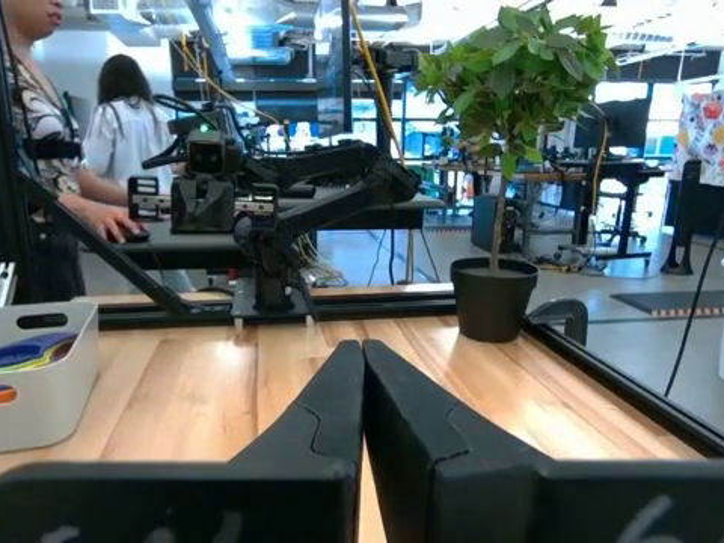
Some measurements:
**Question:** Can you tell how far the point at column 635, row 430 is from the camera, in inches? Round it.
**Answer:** 19

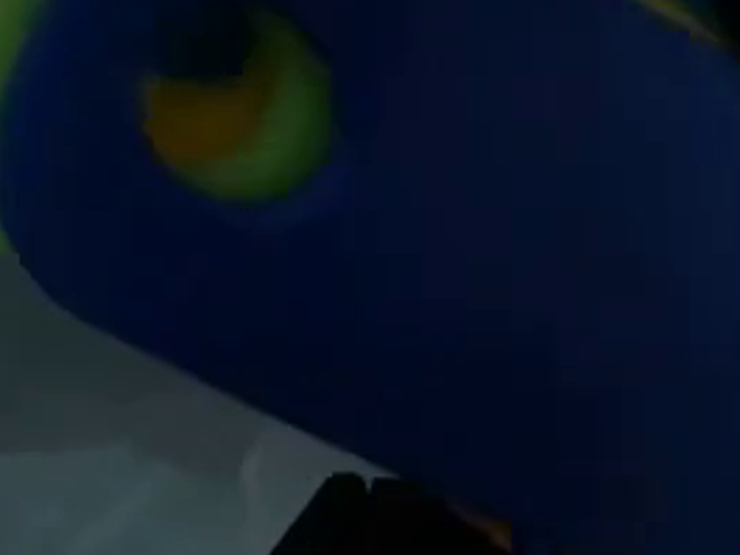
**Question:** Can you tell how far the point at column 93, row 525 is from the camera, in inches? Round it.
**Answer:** 6

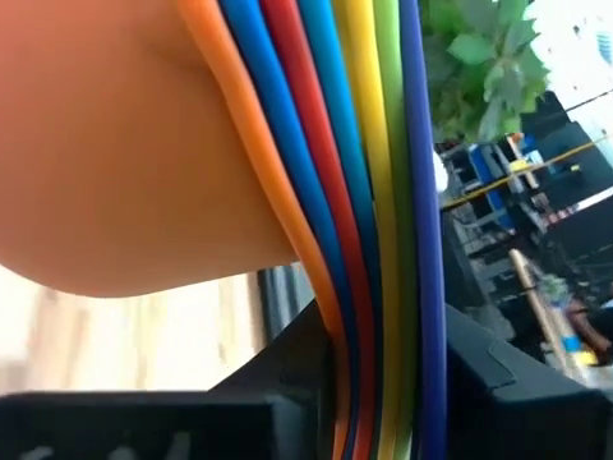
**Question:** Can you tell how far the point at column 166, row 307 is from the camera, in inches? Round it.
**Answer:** 17

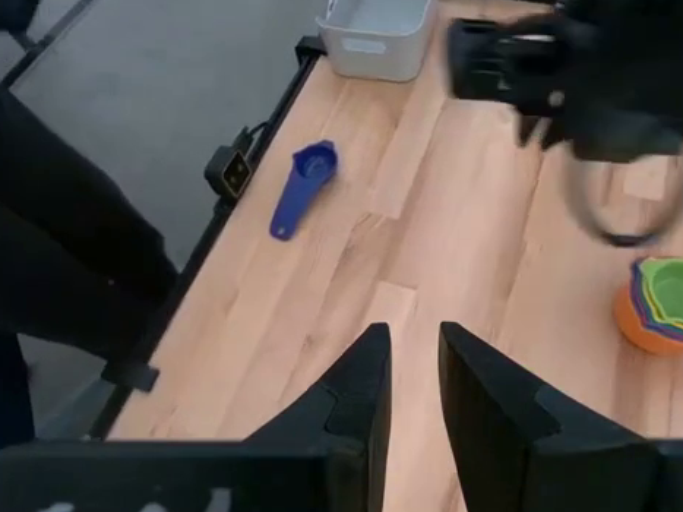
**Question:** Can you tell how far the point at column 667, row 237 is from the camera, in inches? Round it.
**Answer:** 19

